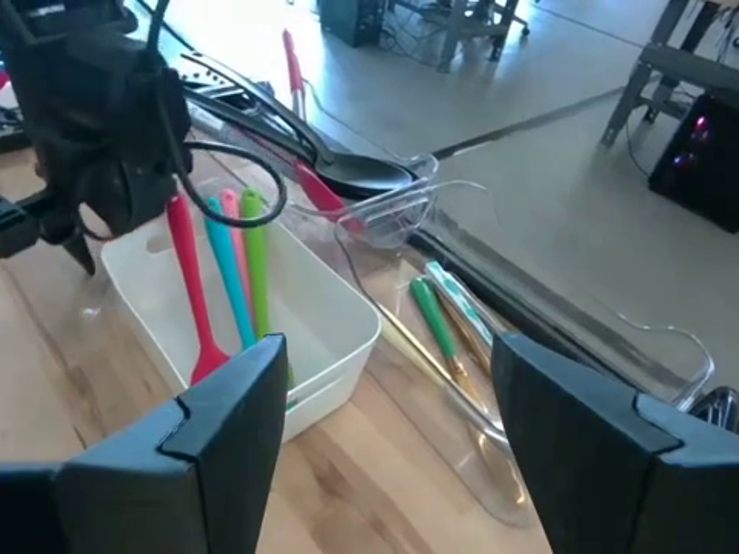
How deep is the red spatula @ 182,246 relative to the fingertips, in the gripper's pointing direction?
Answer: I'd say 28.3 cm.
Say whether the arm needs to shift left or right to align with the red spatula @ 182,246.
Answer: Looks like left.
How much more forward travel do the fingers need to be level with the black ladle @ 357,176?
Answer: Approx. 37.9 cm.
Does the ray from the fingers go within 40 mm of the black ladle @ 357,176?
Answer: Yes.
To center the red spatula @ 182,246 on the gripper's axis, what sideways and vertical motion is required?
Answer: The gripper should go 14.7 cm left and 6.5 cm down.
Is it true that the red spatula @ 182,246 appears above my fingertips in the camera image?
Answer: Yes.
